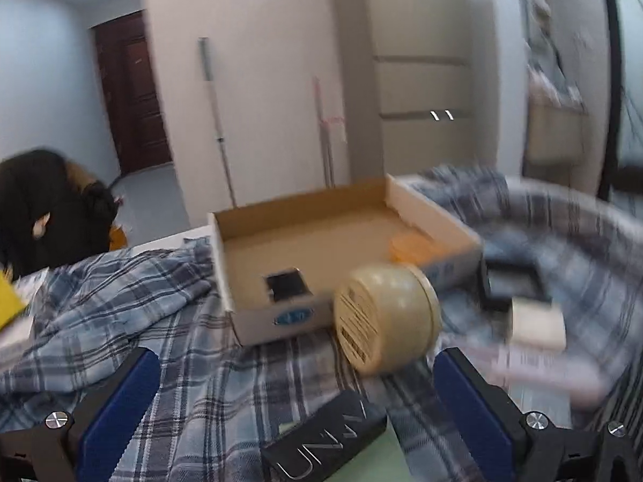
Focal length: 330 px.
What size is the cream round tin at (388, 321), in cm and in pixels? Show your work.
Real span ~ 6.8 cm
Edges: (365, 266), (406, 364)
Span in the image = sqrt((406 - 365)**2 + (364 - 266)**2) = 106 px
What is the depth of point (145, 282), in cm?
32.1
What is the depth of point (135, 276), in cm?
32.8
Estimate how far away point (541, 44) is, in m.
1.60
